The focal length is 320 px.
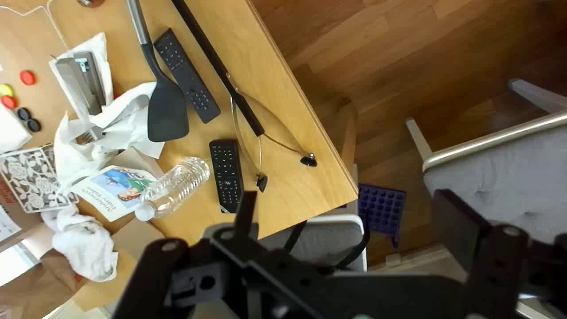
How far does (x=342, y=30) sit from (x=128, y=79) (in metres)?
0.855

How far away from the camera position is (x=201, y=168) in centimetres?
67.3

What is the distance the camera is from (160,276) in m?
0.093

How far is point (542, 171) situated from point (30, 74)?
120.9cm

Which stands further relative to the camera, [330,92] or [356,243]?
[330,92]

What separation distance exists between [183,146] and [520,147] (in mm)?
796

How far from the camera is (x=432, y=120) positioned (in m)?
1.296

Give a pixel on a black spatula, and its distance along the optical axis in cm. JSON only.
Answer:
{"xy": [168, 111], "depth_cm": 63.7}

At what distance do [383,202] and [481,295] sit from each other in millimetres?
1433

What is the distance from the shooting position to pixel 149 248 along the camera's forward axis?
0.350 feet

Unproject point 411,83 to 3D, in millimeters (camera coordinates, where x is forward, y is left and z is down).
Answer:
(1259, -488, -303)

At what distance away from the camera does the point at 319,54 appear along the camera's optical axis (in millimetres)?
1288

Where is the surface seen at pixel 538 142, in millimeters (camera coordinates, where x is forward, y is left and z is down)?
(779, -606, -44)

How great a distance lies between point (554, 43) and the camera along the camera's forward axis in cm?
111.3

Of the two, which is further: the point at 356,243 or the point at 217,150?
the point at 356,243

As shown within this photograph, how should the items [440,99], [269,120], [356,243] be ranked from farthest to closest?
[440,99], [356,243], [269,120]

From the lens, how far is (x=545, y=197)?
827 mm

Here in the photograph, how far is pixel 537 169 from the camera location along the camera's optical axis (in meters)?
0.803
